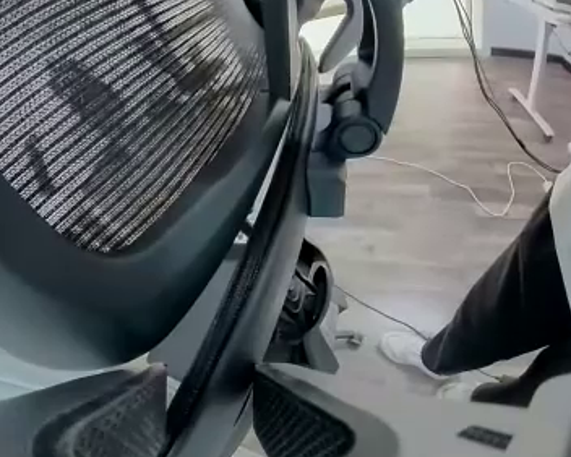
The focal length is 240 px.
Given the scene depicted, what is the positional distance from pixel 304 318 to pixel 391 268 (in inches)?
33.91

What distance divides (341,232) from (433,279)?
479 mm

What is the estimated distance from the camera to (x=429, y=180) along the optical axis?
132.3 centimetres

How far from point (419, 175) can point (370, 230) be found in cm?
45.0

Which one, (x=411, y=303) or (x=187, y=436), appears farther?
(x=411, y=303)

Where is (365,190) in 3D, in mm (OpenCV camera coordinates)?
(444, -208, 1389)

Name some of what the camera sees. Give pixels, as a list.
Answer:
- backrest [93,42]

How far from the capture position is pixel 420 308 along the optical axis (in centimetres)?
99.2

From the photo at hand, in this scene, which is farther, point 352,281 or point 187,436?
point 352,281

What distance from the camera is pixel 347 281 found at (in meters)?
1.136

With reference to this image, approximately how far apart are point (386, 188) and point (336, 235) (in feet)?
1.292

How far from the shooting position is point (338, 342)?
0.985 m

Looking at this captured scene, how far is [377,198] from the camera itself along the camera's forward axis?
1.344 meters

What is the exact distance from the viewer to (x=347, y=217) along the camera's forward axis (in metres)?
1.323

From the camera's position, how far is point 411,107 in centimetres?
166.0

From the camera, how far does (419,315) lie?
3.214 feet

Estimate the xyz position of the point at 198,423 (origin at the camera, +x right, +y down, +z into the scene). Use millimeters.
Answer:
(-28, 74, 72)
